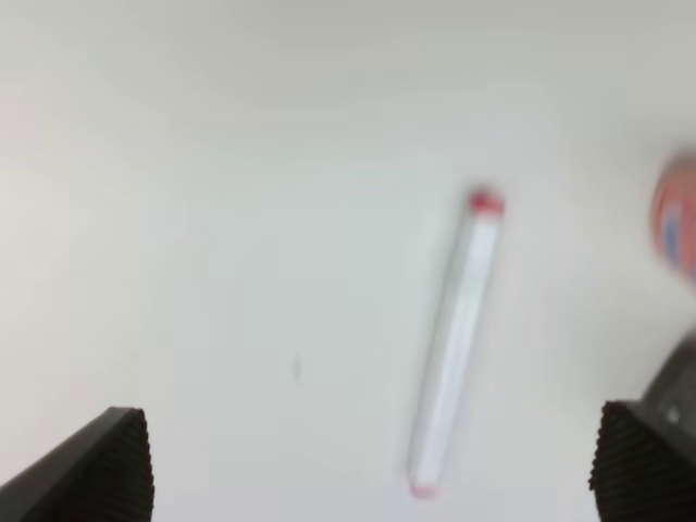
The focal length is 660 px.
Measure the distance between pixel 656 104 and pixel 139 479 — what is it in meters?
0.143

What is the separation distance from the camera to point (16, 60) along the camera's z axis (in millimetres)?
137

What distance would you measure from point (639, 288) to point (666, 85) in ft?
0.179

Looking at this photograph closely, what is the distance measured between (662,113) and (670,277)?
0.046 meters

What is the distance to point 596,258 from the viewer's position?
17.8cm

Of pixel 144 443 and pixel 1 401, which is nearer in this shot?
pixel 144 443

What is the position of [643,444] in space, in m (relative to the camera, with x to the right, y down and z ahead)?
(0.044, 0.027, 0.101)

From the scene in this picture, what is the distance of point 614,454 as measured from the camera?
0.363 ft

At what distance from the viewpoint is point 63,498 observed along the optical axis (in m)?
0.089

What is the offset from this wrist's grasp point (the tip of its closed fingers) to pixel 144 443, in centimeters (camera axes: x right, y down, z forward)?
(-4.0, 0.1, -0.8)

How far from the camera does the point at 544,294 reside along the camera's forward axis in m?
0.180

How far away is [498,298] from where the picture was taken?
0.585 ft

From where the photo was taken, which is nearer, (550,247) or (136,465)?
(136,465)

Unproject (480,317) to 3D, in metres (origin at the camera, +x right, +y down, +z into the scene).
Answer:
(0.034, 0.014, 0.180)

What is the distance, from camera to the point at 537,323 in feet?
0.602

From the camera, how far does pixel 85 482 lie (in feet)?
0.310

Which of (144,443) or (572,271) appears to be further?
(572,271)

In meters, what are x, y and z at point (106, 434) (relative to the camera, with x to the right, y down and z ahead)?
(-0.040, 0.027, 0.106)

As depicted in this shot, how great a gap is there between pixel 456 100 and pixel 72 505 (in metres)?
0.115

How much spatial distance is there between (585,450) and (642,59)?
0.379 feet

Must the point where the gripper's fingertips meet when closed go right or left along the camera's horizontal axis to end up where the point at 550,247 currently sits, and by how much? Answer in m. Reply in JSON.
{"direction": "right", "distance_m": 0.049}

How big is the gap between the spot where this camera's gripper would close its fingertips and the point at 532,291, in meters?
0.075

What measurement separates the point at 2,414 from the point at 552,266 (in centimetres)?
14.6

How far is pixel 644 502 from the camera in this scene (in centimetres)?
10.2
